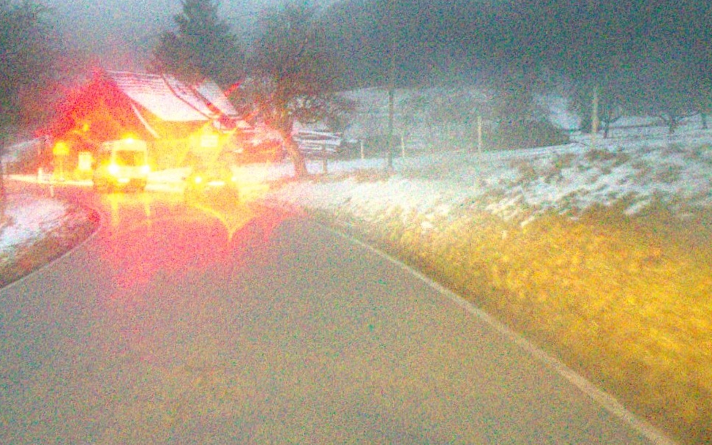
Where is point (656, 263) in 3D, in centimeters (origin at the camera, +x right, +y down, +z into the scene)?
(251, 33, 999)

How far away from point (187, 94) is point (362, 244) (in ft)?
128

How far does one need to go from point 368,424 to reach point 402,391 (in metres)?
0.91

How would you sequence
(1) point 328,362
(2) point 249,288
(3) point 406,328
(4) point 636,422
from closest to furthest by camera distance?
(4) point 636,422, (1) point 328,362, (3) point 406,328, (2) point 249,288

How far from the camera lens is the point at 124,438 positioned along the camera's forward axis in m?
6.74

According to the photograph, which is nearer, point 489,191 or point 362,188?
point 489,191

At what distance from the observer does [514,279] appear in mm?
12789

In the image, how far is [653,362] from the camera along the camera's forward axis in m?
8.28

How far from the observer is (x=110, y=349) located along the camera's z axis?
998cm

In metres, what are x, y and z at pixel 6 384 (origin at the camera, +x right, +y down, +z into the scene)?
(-2.44, 1.08, 8.26)

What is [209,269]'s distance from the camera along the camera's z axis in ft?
55.6

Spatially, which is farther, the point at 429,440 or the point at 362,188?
the point at 362,188

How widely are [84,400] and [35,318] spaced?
4.31 meters

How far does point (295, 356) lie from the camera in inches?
367

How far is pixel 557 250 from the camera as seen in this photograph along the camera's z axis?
12.5 m

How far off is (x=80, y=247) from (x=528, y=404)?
16.8 m

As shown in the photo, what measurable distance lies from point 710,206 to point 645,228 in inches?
29.5

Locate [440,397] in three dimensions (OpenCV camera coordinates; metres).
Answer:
(0.55, 1.08, 7.73)

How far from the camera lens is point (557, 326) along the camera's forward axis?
10.3 metres

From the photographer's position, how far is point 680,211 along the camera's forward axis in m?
10.8

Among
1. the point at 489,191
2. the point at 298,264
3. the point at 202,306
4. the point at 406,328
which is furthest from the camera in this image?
the point at 489,191

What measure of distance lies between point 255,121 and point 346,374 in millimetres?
51920
